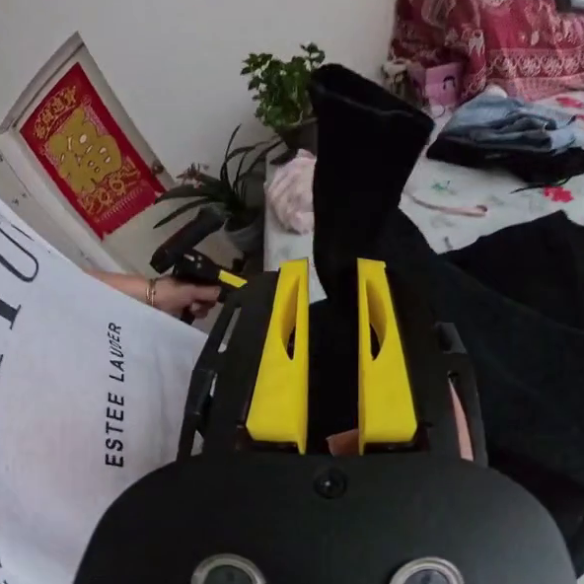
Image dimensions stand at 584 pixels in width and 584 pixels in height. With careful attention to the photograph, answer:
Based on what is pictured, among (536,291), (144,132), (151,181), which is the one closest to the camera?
(536,291)

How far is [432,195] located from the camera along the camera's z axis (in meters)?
0.61

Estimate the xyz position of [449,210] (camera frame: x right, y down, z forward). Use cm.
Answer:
(36.5, -18.6, 55.5)

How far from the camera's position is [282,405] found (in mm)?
68

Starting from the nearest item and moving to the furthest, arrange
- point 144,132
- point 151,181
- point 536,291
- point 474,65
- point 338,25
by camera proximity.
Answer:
point 536,291
point 474,65
point 338,25
point 144,132
point 151,181

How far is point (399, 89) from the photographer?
107.3 cm

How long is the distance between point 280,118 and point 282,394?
1.08 m

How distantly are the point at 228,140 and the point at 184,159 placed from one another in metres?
0.30

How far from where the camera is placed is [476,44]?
64.8 cm

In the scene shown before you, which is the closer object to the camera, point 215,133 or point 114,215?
point 215,133

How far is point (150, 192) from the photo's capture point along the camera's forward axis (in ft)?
5.93

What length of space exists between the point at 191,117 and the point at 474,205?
1526 mm

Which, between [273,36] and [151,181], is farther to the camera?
[151,181]

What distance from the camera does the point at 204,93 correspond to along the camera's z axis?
4.109 feet

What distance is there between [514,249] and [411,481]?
485mm

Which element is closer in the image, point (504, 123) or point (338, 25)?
point (504, 123)

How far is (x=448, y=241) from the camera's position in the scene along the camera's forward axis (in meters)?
0.50

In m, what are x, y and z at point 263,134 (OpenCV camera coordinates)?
(-0.183, -0.915, 1.458)

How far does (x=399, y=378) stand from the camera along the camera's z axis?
2.73 inches

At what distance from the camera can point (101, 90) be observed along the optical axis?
1.20m

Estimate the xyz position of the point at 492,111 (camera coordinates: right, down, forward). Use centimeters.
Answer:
(58.3, -52.5, 56.1)

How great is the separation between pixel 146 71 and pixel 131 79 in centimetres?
9.9

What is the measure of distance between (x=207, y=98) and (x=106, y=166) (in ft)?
3.06
